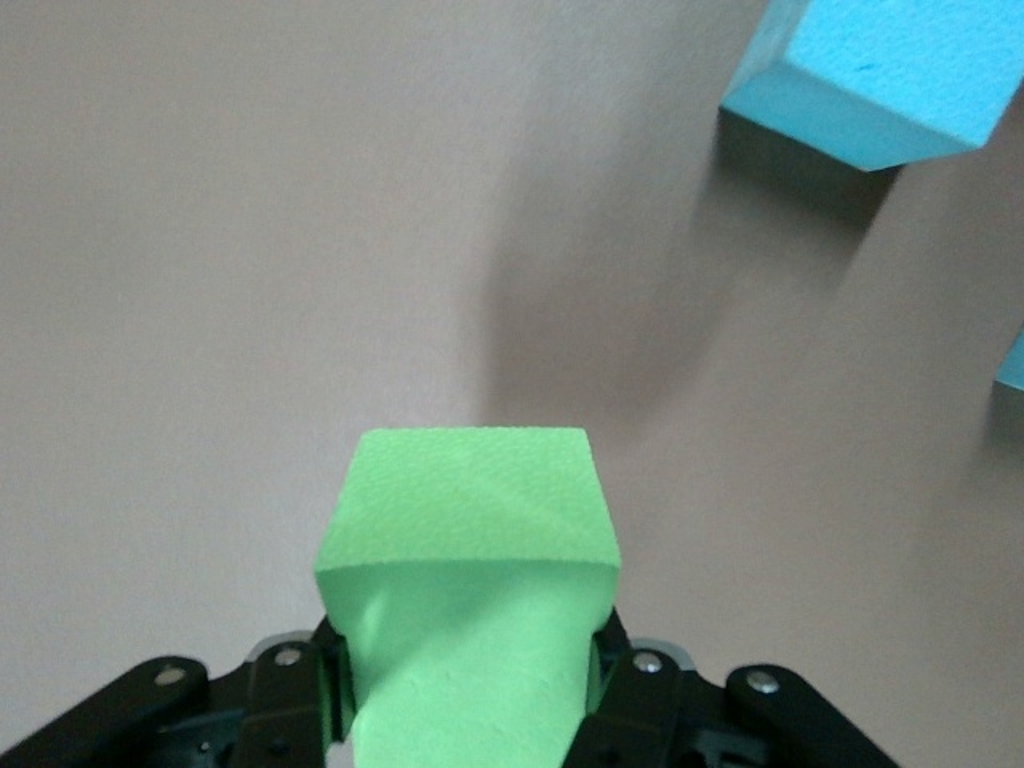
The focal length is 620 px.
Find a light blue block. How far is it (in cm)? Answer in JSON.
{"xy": [884, 84], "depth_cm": 15.9}
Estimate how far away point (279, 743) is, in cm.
8.5
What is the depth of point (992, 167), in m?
0.22
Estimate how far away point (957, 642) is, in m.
0.26
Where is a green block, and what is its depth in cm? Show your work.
Position in the image: (468, 564)
Endpoints: (322, 598), (613, 598)
Size in the image = 613 − 322 = 291 px
Actual size ≈ 5.9 cm
Distance from the camera = focal length × actual size ÷ size in the image = 620 × 5.9 ÷ 291 = 12.6 cm
